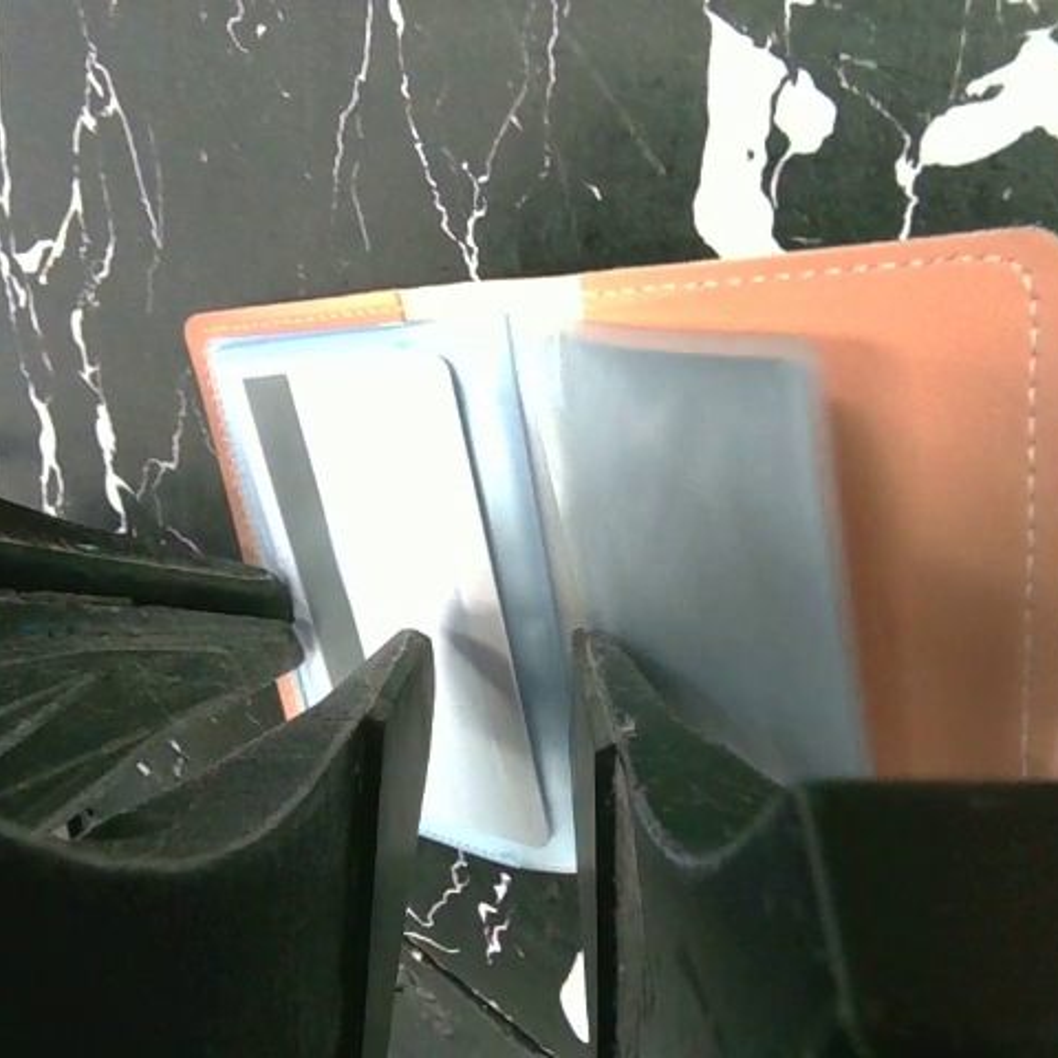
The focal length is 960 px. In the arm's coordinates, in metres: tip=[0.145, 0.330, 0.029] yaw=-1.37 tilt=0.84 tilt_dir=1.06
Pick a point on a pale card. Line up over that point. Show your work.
Pale card: pixel (369, 519)
Going straight down, the gripper lands at: (535, 629)
Error right in the image ≈ -0.034 m
Error up in the image ≈ 0.013 m
Image right, in the arm's axes = (cos(yaw), sin(yaw)) = (cos(-1.37), sin(-1.37)) = (0.199, -0.980)
Image up, in the arm's axes = (-sin(yaw), cos(yaw)) = (0.980, 0.199)
Move = error right × image right + error up × image up = -0.034 × (0.199, -0.980) + 0.013 × (0.980, 0.199) = (0.006, 0.036) m
Target = tip + move = (0.145, 0.330) + (0.006, 0.036) = (0.151, 0.366) m
Distance to move = √(0.006² + 0.036²) = 0.036 m
Lined up before moving (within 0.02 m)? 0.036 ≥ 0.02, so no
